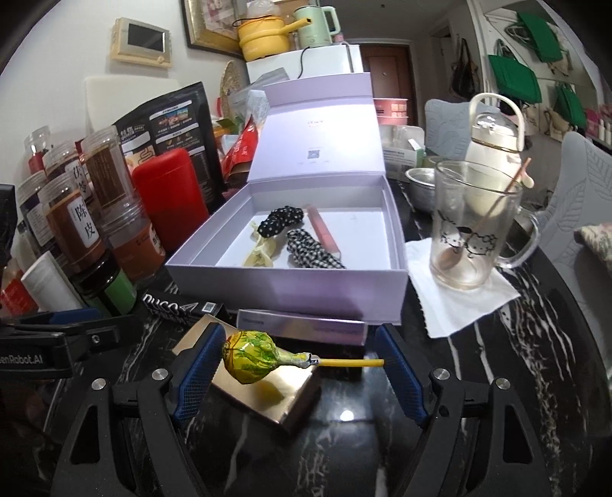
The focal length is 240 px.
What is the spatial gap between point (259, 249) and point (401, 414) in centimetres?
21.3

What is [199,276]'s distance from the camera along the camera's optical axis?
0.662 feet

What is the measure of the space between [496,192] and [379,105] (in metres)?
0.410

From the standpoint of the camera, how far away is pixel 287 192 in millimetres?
365

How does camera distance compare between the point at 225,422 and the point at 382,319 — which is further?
the point at 382,319

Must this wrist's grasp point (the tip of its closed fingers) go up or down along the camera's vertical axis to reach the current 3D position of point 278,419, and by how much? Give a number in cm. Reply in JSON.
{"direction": "down", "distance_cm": 4.7}

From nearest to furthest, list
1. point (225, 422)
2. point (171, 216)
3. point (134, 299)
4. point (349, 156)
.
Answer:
1. point (225, 422)
2. point (134, 299)
3. point (171, 216)
4. point (349, 156)

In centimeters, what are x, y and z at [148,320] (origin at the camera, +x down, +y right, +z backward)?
(7.0, -17.8, -22.8)

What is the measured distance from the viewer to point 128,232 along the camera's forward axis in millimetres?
241

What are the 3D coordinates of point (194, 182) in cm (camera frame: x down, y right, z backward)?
(-12.0, -16.2, -32.0)

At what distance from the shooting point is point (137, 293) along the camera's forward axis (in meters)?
0.271

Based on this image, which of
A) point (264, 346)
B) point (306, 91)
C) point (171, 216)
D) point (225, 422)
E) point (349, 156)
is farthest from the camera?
point (306, 91)

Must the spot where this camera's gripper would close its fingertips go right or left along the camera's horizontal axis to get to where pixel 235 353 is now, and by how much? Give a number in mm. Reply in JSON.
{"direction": "left", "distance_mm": 30}

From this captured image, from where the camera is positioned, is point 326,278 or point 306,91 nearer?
point 326,278

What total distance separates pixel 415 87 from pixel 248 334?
3964mm

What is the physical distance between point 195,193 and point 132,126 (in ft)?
0.696

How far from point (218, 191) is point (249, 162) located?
0.288 feet

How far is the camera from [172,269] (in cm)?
20.7

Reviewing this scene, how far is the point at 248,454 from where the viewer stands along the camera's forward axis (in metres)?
0.114

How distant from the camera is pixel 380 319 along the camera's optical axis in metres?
0.182

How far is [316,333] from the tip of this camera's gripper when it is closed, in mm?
20

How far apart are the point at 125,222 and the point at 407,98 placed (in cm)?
400.8

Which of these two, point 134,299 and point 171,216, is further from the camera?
point 171,216

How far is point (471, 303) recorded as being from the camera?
0.176m

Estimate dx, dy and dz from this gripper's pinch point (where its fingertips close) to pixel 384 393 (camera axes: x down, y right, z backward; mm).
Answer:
(55, 57, -8)

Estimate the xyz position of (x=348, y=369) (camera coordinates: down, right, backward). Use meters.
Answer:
(0.080, 0.035, -0.159)

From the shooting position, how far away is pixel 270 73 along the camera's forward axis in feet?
1.558
